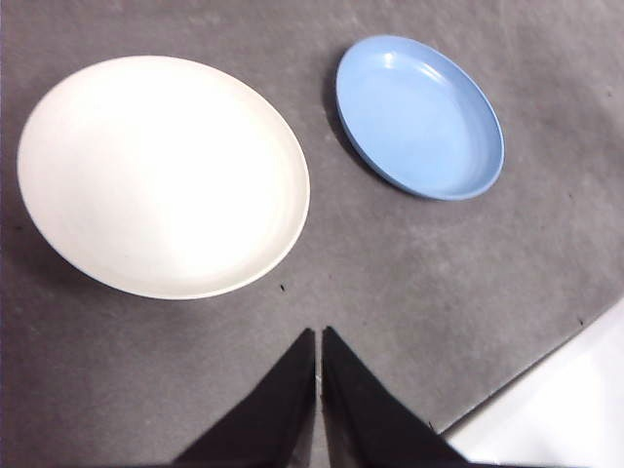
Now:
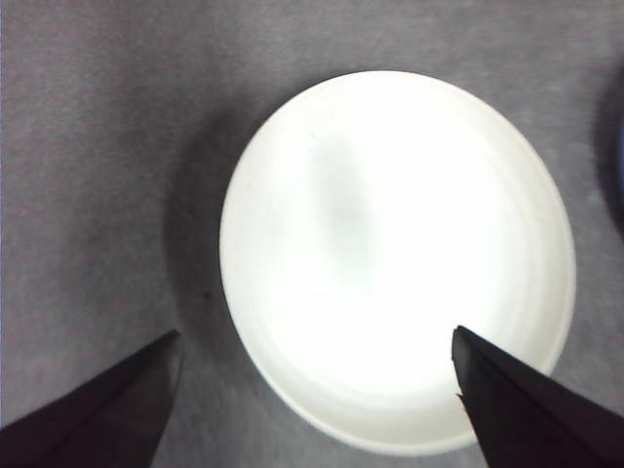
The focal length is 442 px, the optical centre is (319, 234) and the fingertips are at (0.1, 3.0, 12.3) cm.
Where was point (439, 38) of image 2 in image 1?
[195, 41]
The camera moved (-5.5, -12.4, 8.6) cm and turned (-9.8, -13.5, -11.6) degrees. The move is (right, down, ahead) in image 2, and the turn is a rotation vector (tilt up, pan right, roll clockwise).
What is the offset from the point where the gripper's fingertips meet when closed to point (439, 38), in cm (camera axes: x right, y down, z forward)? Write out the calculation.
In image 1: (195, 41)
Lens distortion: small
Without the rotation = (195, 41) rotated by (9.8, 13.5, 11.6) degrees = (347, -62)
Disparity in y = -62 − 38 = -100 px
Pixels from centre = -62 − 234 = -296 px
Depth = (focal length × move down − pixels from centre × move ahead) ÷ disparity = (442 × (-12.4) − (-296) × 8.6) ÷ (-100) = (-5480.8 − (-2545.6)) ÷ (-100) = -2935.2 ÷ (-100) = 29.4 cm
Right of the camera = (x − centre x) × depth ÷ focal length = (439 − 319) × 29.4 ÷ 442 = 8.0 cm
Down from the camera = (y − centre y) × depth ÷ focal length = (38 − 234) × 29.4 ÷ 442 = -13.0 cm
From the fingertips = (right, down, depth) − fingertips = (8.0, -13.0, 29.4) − (0.1, 3.0, 12.3) = (7.9, -16.0, 17.1) cm
Is that point where the fingertips would close? no
